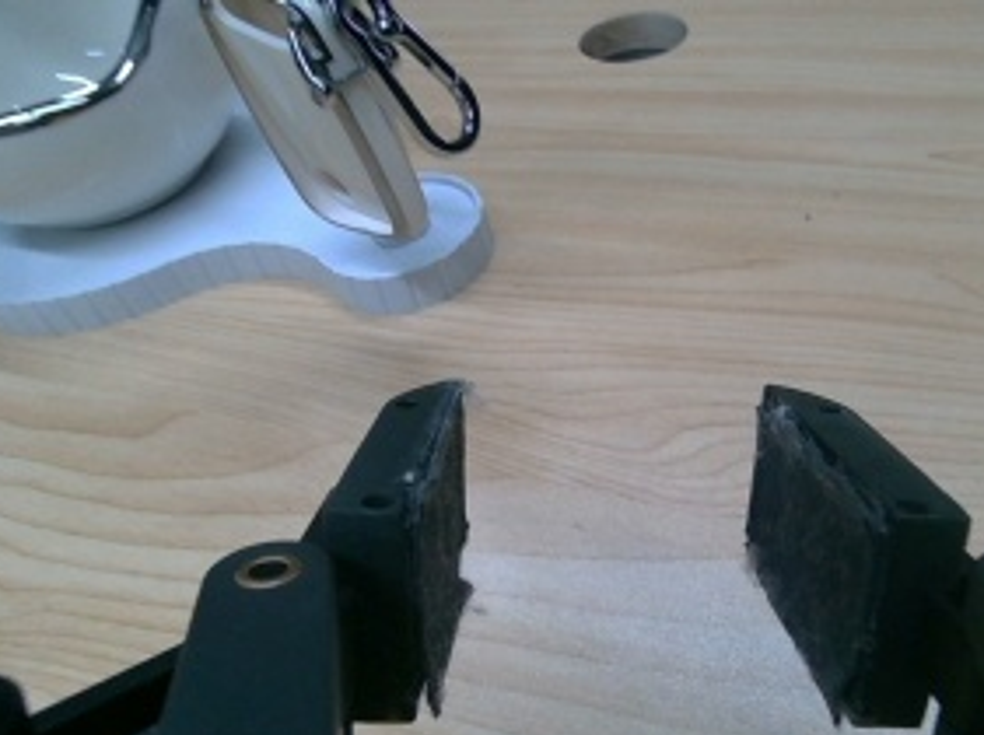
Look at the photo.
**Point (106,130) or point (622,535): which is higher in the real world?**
Point (106,130).

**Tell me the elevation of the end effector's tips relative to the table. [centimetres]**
6.8cm.

